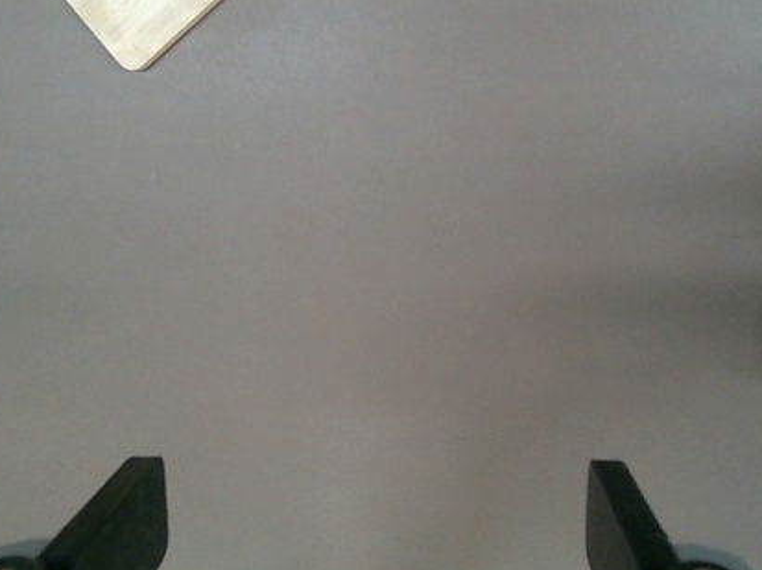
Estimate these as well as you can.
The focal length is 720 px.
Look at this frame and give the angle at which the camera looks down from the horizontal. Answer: 74°
